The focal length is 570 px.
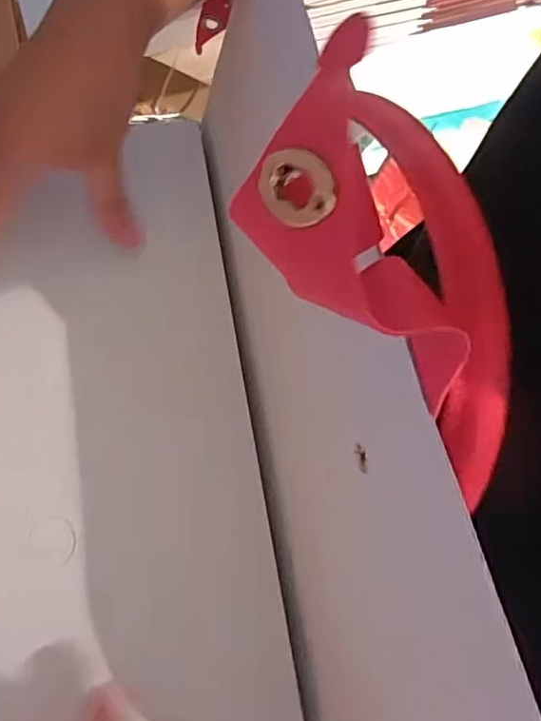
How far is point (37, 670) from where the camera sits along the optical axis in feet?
0.802

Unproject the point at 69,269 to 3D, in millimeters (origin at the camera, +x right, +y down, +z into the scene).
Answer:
(-108, -49, 286)

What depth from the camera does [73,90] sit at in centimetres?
24.1

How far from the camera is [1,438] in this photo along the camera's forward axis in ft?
0.933

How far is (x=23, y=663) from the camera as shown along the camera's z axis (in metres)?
0.245

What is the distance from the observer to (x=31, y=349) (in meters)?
0.291

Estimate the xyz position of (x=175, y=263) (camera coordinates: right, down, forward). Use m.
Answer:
(-0.055, -0.056, 0.309)

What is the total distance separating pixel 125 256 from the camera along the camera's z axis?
0.973 feet

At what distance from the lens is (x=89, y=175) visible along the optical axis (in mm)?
268

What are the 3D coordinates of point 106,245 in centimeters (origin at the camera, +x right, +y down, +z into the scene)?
(-9.0, -6.3, 29.0)

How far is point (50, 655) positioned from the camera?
0.247m

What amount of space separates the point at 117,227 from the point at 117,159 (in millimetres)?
37

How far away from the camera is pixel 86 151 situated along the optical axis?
0.854ft
